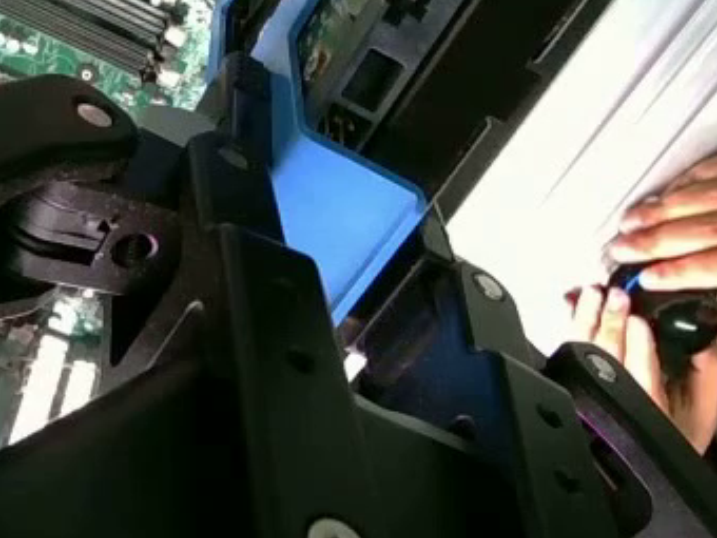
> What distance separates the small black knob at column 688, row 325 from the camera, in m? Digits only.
0.488
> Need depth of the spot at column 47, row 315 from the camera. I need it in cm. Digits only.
47.8
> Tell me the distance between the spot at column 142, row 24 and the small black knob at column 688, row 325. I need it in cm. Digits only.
33.6
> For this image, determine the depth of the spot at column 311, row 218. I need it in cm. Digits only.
13.2
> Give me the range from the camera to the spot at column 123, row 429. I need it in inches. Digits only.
2.9
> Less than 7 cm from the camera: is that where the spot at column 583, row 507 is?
Nope.
